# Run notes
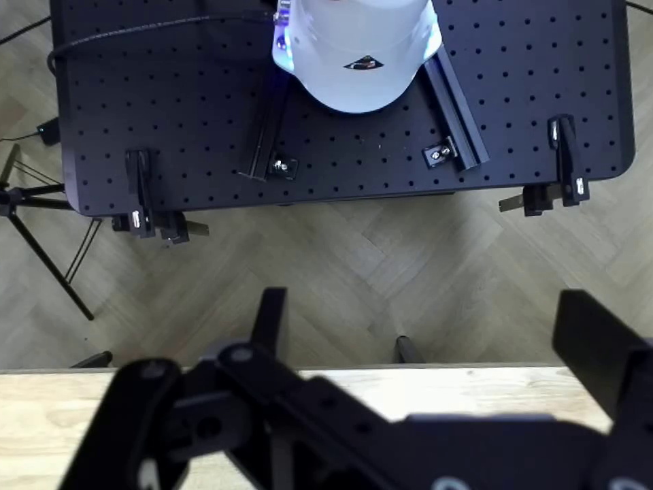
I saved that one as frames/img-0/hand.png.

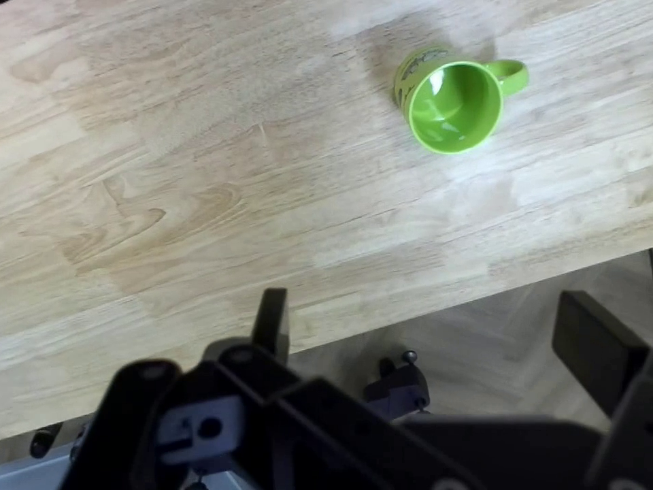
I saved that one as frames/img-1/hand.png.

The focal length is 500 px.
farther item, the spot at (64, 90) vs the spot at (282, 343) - the spot at (64, 90)
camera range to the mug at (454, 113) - 53.8 centimeters
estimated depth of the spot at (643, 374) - 10.2 centimeters
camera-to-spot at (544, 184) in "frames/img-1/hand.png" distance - 59.6 centimeters
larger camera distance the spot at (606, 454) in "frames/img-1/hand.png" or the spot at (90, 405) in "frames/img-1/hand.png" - the spot at (90, 405) in "frames/img-1/hand.png"
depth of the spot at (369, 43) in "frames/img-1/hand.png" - 50.8 centimeters
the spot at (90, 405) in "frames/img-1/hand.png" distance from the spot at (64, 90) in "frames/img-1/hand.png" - 47.6 centimeters
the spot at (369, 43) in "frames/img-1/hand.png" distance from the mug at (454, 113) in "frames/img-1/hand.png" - 11.7 centimeters
